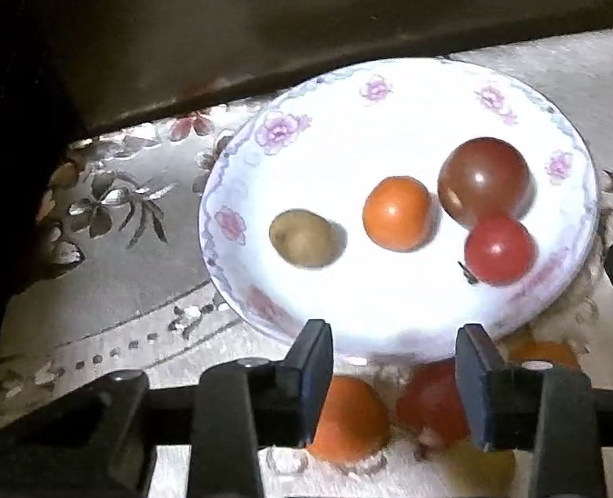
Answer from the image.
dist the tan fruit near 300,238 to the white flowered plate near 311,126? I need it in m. 0.081
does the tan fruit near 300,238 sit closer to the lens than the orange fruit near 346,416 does nope
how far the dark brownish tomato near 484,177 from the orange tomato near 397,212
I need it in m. 0.041
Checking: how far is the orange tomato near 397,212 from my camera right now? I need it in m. 0.251
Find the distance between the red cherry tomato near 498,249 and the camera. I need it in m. 0.226
